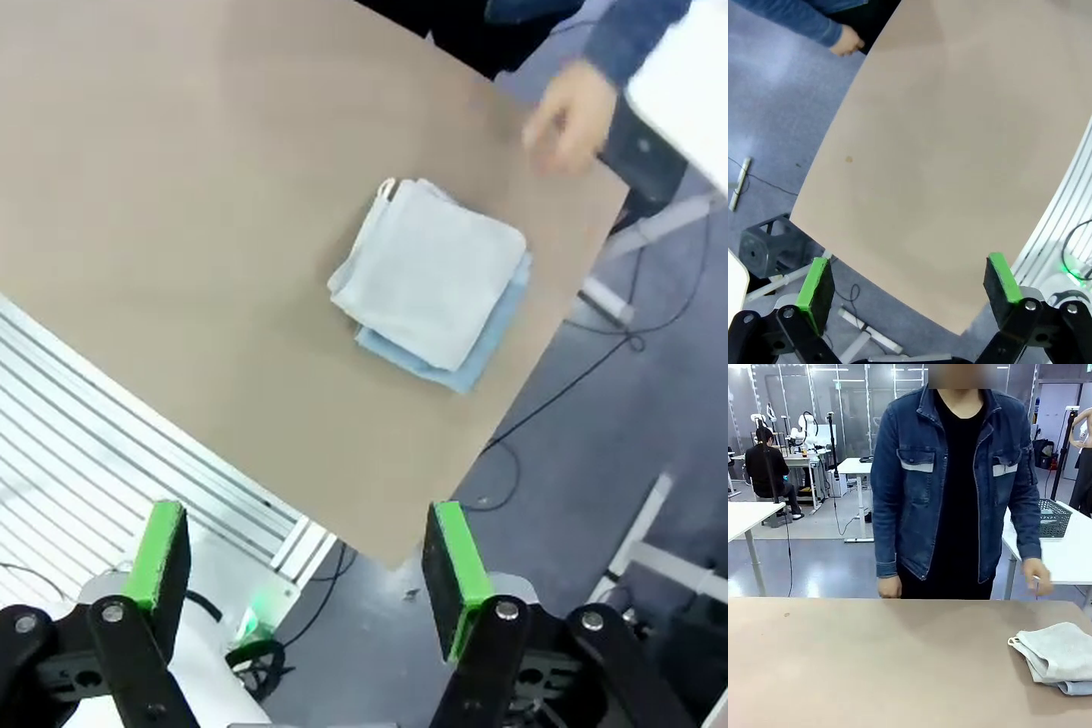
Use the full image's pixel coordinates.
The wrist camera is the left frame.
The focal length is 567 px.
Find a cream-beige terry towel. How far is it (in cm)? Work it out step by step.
Location: (433, 271)
Opposite edges: (359, 233), (493, 308)
Size in the image = √((493 - 359)² + (308 - 233)²) = 154 px
Real size ≈ 17.7 cm
Depth = focal length × real size / size in the image = 567 × 17.7 / 154 = 65.2 cm
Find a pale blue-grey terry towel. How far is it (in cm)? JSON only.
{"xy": [484, 343], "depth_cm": 62.6}
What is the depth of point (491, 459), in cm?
154.3
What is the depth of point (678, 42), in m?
0.685
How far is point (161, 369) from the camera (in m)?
0.647
